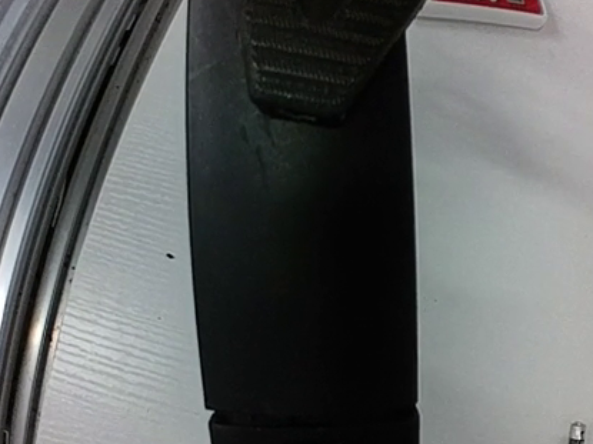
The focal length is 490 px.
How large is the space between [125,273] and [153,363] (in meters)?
0.048

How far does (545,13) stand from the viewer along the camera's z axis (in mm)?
315

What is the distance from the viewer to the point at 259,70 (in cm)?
7.4

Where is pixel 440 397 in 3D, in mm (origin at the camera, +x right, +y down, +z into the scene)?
(80, 98, 254)

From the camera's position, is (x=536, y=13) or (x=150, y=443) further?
(x=536, y=13)

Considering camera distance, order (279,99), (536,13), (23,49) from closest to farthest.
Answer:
(279,99) < (23,49) < (536,13)

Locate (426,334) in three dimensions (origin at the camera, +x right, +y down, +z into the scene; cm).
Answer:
(7.2, 6.3, 26.1)

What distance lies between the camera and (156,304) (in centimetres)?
24.2

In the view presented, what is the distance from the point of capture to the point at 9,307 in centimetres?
22.0

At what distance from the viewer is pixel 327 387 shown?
0.079 meters

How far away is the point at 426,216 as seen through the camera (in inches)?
10.91

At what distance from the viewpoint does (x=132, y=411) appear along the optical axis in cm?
22.7

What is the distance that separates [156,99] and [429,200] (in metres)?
0.168

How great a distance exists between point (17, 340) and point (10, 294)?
0.024m

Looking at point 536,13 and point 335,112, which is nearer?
point 335,112

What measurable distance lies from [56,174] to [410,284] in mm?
222

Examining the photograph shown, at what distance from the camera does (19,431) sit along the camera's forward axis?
0.701 feet

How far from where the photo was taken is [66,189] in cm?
24.5

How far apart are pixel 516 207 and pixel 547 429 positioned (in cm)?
14.4

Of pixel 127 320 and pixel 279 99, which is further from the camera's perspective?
pixel 127 320

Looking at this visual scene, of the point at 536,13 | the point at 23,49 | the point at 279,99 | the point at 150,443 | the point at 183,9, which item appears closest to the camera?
the point at 279,99

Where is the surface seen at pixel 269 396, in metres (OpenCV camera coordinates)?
(-0.005, 0.029, 0.080)
